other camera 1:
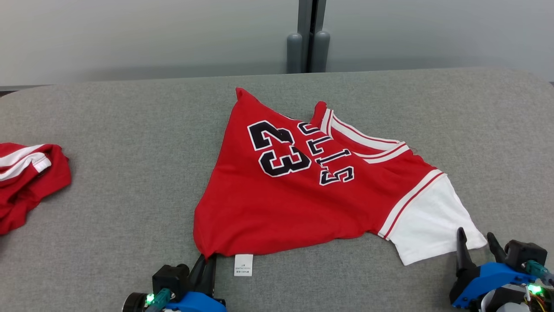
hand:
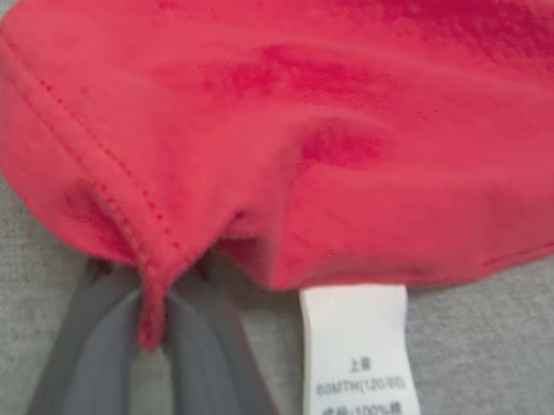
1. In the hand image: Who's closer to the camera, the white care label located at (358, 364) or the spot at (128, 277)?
the spot at (128, 277)
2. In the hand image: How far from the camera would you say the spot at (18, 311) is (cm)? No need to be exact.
10 centimeters
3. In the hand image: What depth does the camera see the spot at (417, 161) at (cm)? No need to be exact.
15 centimeters
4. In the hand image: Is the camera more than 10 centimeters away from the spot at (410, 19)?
yes
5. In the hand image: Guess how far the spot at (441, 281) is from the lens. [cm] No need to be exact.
14 centimeters
